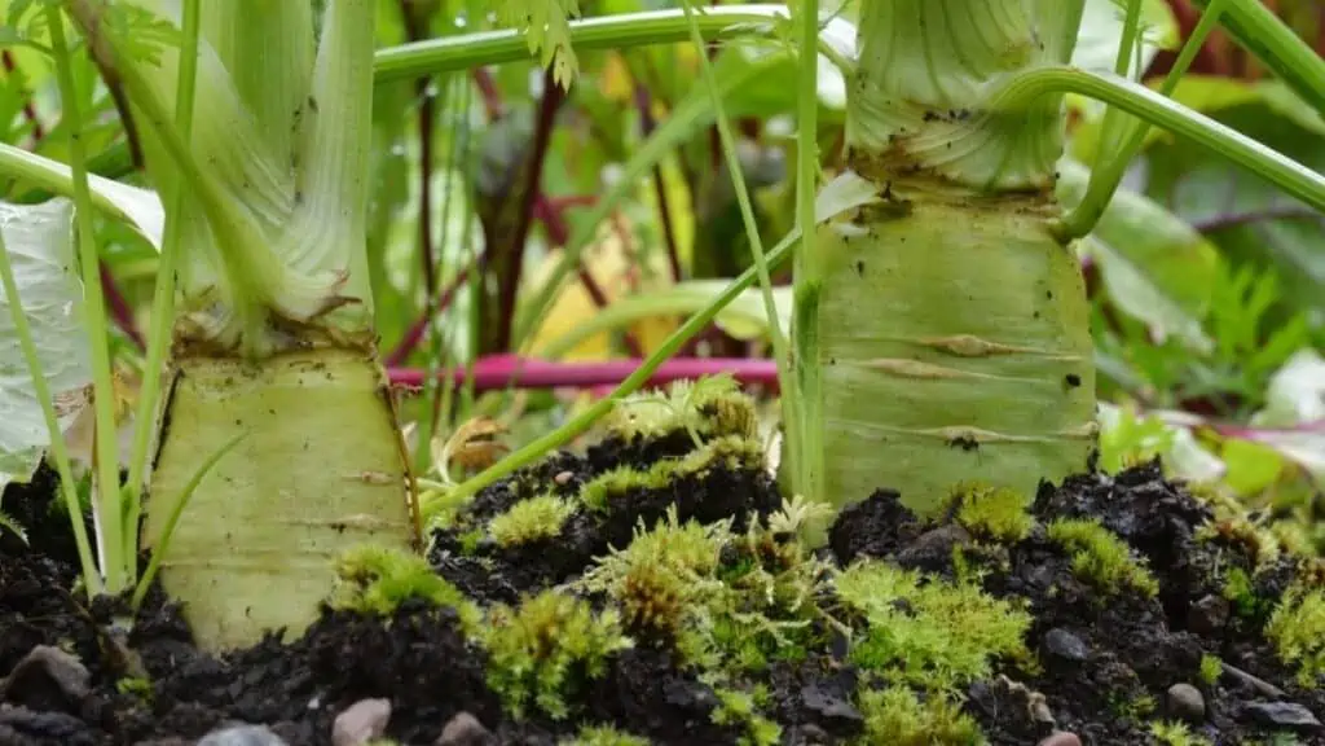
**What does the moss near (716, 588) measure lengthwise?**
~4.3 centimetres

**Depth-wise, which is further back, the red plant stem near (591, 373) or the green moss clump near (929, 627)?**
the red plant stem

**In this picture, how far from the camera is the moss near (716, 588)?**
~36.2 centimetres

